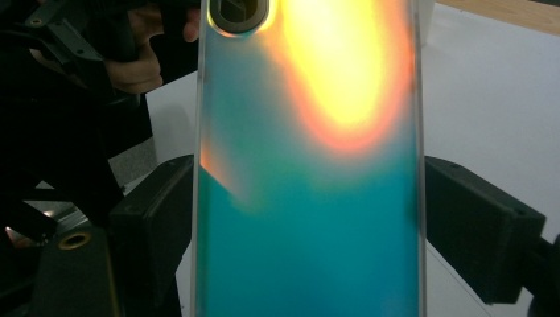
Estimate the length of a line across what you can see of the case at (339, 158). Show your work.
Physical size ≈ 6.3 cm
Endpoints: (194, 158), (423, 158)
Apparent size = 423 - 194 = 229 px
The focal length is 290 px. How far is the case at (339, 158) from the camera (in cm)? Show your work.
Distance = focal length · physical size / apparent size = 290 · 6.3 / 229 = 8.0 cm
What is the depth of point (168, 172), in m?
0.077
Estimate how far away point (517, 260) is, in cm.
6.3
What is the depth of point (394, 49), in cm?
8.4
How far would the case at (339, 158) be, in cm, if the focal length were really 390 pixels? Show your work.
Distance = focal length · physical size / apparent size = 390 · 6.3 / 229 = 10.7 cm
